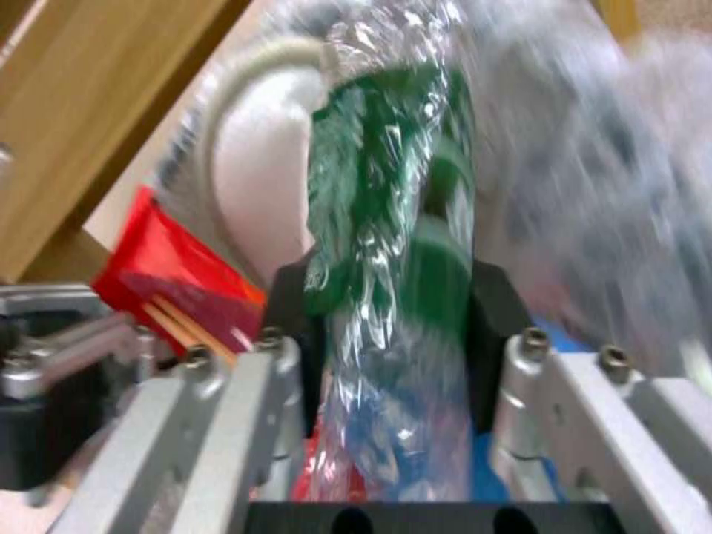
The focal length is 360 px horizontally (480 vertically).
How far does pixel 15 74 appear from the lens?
0.997 feet

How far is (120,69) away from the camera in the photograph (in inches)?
12.39

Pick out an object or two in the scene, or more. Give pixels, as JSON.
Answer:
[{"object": "crushed green-label bottle", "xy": [394, 222]}]

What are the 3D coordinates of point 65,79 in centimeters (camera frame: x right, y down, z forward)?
(-25.6, -12.0, 31.0)

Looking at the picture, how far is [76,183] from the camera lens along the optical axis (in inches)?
13.36

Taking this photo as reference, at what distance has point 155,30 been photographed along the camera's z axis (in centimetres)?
31.0

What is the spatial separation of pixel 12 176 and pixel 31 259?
0.06 metres

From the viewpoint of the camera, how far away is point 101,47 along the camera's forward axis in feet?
1.01

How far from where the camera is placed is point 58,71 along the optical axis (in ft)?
1.01

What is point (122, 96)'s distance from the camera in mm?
322

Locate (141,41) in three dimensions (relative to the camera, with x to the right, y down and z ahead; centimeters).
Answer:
(-19.0, -14.5, 31.1)

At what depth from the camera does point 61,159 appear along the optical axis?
0.33 meters
